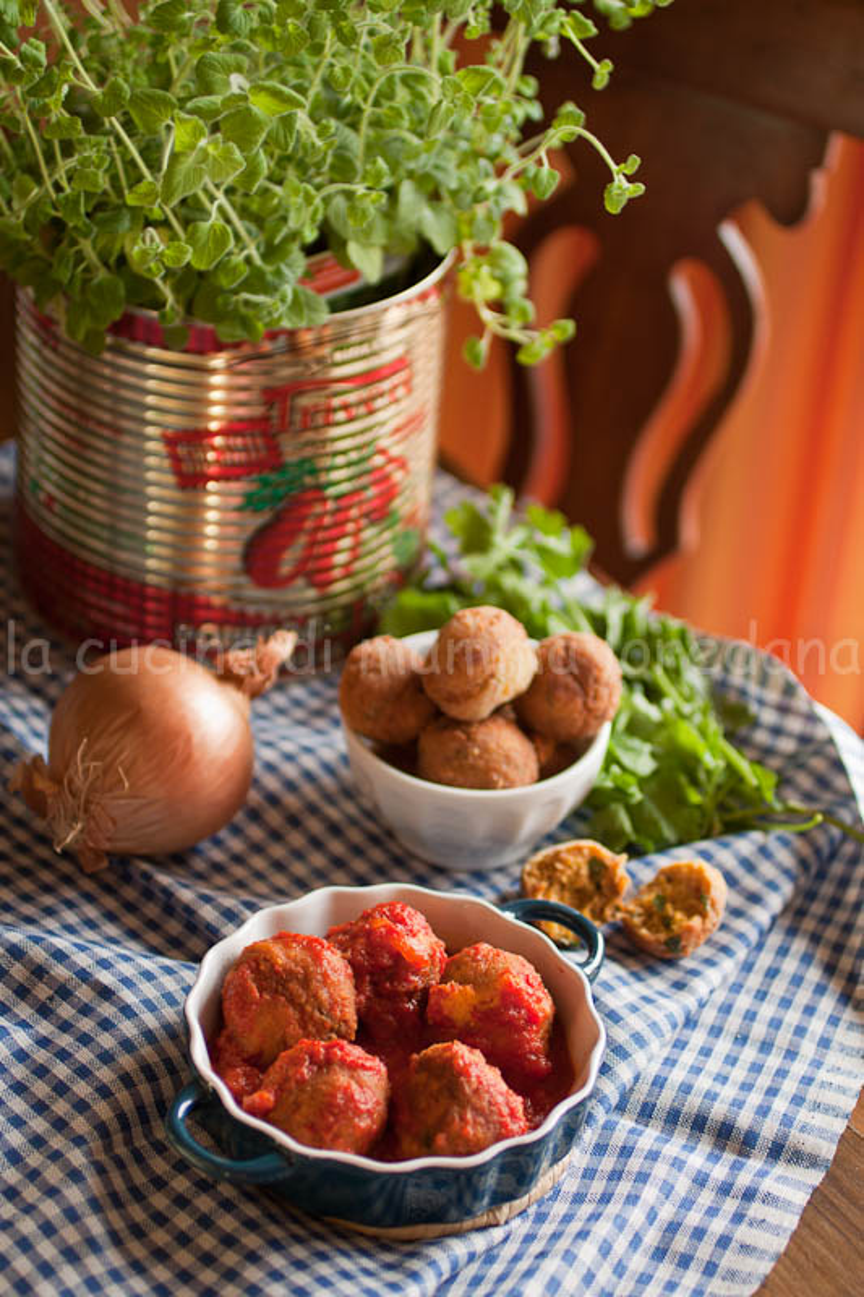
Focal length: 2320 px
[request] With the gripper opened to 20 cm, will the blue ceramic baking dish fit between the fingers?
[reply] Yes.
[request] What size is the brown onion along its longest edge? Measure in cm. Roughly is fine.
[reply] Around 11 cm.
[request] Can you tell whether the brown onion is broader than 3.6 cm?
[reply] Yes.
[request] I need to know which is nearer the camera, the tin can planter or the fried meatball seen at x=325, y=1095.
[reply] The fried meatball.
[request] open gripper how much for the fried meatball seen at x=325, y=1095? Measure in cm. Roughly is fine.
[reply] Around 4 cm.
[request] Estimate the tin can planter's real width, not how big it looks in the image. Measure in cm. Roughly is fine.
[reply] Around 16 cm.
[request] Which one's further back, the brown onion or the blue ceramic baking dish?
[reply] The brown onion.
